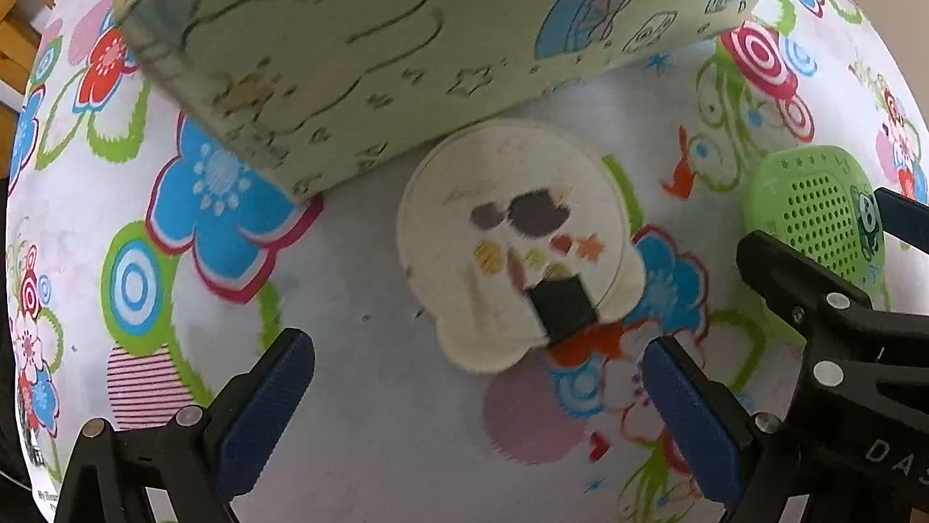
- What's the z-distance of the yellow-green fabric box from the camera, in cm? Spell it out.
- Seven centimetres
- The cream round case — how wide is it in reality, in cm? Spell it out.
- Seven centimetres
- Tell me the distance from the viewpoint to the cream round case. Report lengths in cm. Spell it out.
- Twelve centimetres
